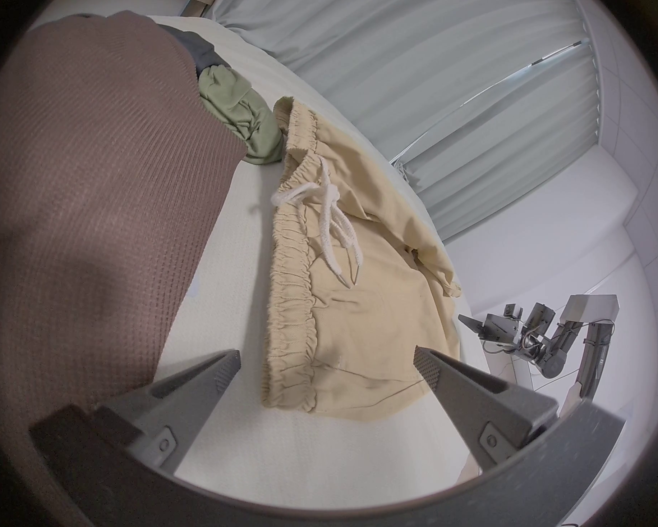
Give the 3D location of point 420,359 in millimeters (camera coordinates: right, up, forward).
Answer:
(50, -52, 89)

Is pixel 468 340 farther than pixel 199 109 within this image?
Yes

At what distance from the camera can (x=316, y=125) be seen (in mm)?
166

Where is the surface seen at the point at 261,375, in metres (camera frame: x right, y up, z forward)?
(-0.036, -0.060, 0.088)

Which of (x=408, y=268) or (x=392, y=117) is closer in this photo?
(x=408, y=268)

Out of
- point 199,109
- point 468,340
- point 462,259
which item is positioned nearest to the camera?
point 199,109

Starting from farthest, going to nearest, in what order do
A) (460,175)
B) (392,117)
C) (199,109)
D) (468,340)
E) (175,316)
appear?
(460,175)
(392,117)
(468,340)
(199,109)
(175,316)

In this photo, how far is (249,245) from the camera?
0.119 metres

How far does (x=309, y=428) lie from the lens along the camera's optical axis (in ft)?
0.287

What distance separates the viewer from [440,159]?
3.766 feet

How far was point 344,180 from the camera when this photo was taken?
176 mm

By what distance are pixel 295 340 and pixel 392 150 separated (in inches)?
55.10

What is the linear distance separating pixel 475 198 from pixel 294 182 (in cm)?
201.7

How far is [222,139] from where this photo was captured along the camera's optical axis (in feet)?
0.357

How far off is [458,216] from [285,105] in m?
2.034

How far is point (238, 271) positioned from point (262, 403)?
2.94 inches

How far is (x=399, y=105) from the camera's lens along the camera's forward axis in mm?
856

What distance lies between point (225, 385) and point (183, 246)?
0.067 m

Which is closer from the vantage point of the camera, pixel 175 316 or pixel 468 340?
pixel 175 316

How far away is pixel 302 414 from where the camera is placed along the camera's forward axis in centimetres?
9.0

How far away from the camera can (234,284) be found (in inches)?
3.95

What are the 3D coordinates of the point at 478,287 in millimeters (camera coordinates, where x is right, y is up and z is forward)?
(1723, -290, 1805)
